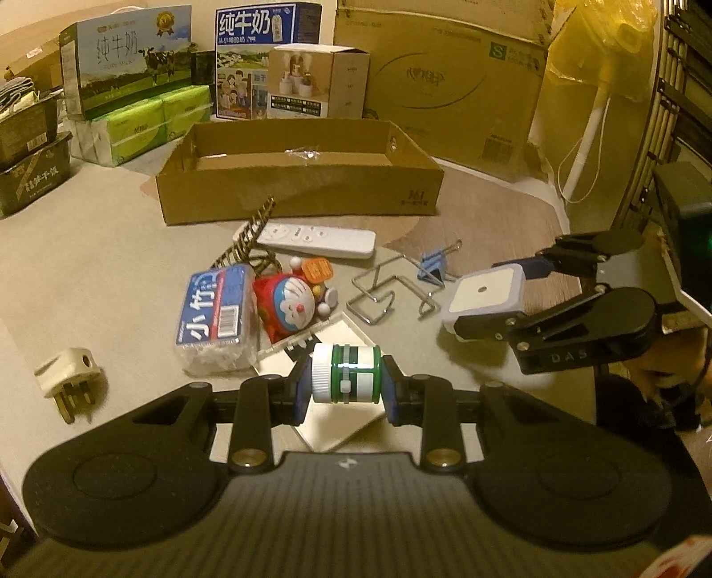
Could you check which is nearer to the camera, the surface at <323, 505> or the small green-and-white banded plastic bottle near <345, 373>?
the surface at <323, 505>
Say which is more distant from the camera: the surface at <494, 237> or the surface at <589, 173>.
the surface at <589, 173>
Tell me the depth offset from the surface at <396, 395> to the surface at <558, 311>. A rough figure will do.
around 65 mm
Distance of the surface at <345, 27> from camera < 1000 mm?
yes
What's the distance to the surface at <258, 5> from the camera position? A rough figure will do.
around 474 mm
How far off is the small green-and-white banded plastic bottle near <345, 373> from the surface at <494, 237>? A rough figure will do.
around 342 mm
